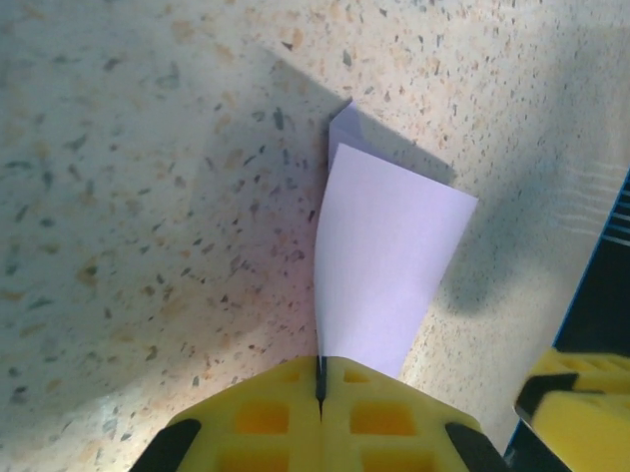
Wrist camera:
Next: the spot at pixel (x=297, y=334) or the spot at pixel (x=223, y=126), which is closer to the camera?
Of the spot at pixel (x=297, y=334) and the spot at pixel (x=223, y=126), the lower depth value goes to the spot at pixel (x=223, y=126).
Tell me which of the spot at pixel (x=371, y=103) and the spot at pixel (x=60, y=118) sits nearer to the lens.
Out of the spot at pixel (x=371, y=103) and the spot at pixel (x=60, y=118), closest to the camera is the spot at pixel (x=60, y=118).
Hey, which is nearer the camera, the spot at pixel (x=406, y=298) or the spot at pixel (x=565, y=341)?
Of the spot at pixel (x=406, y=298) and the spot at pixel (x=565, y=341), the one in front from the camera's view is the spot at pixel (x=406, y=298).
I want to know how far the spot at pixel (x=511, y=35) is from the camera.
The camera sees the spot at pixel (x=511, y=35) at a depth of 16.0 cm.
